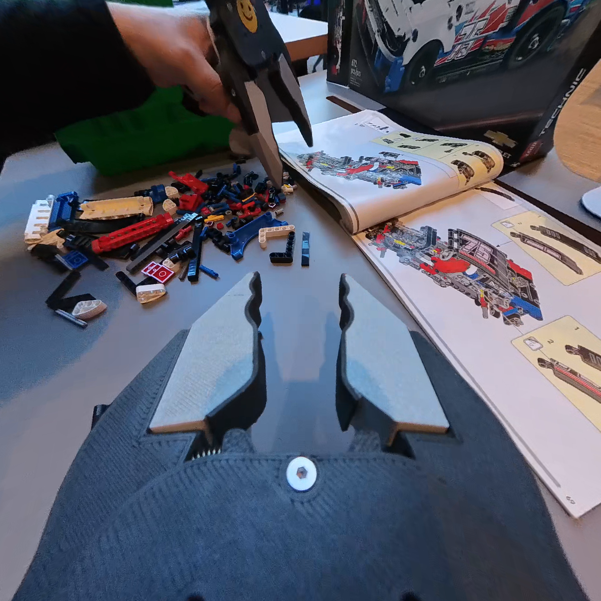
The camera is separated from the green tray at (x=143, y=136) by thirty-six centimetres.
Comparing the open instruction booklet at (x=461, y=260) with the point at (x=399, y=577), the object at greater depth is the open instruction booklet at (x=461, y=260).
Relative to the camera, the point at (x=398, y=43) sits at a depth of thirty-nine centimetres.
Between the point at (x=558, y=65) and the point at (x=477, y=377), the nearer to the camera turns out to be the point at (x=477, y=377).
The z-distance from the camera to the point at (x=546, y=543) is four centimetres.
